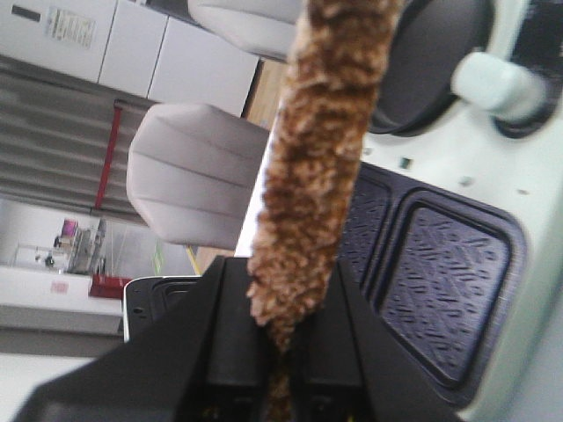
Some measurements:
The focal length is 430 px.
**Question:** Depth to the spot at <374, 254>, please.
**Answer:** 15.0 in

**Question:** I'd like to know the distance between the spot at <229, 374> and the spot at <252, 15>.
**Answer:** 47.5 in

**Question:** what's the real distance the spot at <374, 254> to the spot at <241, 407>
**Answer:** 12.5 in

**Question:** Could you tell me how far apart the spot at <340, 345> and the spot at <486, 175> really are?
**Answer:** 9.9 in

